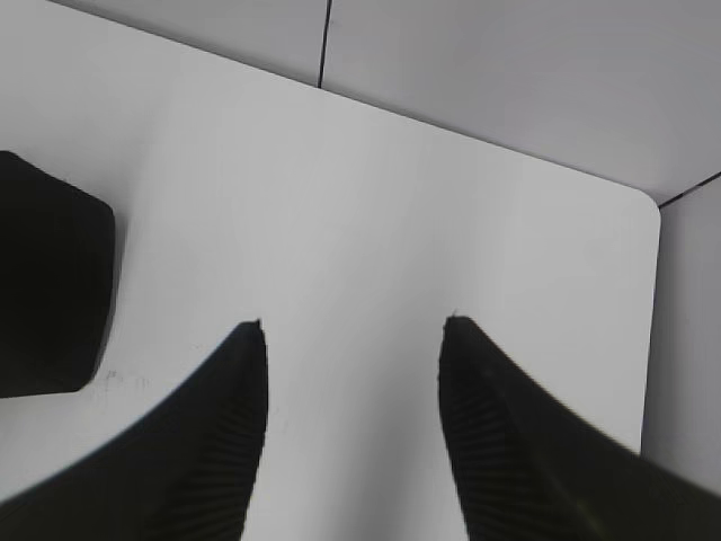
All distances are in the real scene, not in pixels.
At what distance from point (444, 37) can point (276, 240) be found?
0.226 meters

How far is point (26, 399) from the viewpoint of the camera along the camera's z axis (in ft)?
1.479

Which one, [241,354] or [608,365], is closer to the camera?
[241,354]

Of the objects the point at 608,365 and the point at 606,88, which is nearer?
the point at 606,88

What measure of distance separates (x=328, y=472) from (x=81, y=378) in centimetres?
21.3

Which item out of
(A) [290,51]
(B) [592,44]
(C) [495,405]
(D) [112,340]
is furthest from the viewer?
(A) [290,51]

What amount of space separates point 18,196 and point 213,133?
0.699 ft

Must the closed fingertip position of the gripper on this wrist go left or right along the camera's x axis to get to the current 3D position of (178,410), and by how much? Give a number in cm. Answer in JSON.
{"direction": "left", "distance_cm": 2.6}

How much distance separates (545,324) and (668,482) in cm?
47.6

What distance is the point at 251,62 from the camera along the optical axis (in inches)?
22.15

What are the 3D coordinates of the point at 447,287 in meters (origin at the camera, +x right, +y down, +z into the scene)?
(0.079, 0.036, 0.517)

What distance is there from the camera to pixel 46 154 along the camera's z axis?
503mm

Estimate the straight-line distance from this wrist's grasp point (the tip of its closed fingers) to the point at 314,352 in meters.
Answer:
0.374

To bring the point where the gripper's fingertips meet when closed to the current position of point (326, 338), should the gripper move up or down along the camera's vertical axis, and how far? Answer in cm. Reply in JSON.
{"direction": "down", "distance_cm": 5.4}

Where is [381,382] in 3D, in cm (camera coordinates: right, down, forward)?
(1.6, 11.7, 48.8)

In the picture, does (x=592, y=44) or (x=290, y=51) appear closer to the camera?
(x=592, y=44)

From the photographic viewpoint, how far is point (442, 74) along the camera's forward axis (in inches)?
19.31

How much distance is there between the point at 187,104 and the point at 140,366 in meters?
0.247

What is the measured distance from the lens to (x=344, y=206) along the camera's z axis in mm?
525

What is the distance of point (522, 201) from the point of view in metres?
0.549

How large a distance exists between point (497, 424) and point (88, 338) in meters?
0.429

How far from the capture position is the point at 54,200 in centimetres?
37.8

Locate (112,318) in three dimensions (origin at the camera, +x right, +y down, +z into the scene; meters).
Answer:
(-0.214, 0.058, 0.474)

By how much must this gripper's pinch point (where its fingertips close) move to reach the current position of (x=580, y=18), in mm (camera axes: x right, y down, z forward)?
(153, -186, 267)

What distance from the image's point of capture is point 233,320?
19.11 inches

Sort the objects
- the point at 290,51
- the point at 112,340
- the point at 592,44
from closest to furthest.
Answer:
1. the point at 592,44
2. the point at 112,340
3. the point at 290,51

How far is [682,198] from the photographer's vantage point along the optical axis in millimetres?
559
